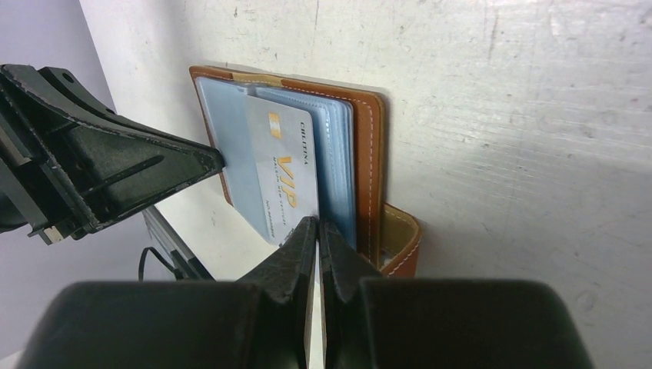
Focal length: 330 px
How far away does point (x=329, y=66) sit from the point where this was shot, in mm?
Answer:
130 millimetres
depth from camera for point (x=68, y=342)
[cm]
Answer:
3.0 centimetres
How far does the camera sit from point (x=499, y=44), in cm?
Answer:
8.1 centimetres
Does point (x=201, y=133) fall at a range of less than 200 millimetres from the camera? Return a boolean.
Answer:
false
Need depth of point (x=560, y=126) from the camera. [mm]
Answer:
77 millimetres
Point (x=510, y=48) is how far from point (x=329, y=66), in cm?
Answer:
6.7 centimetres
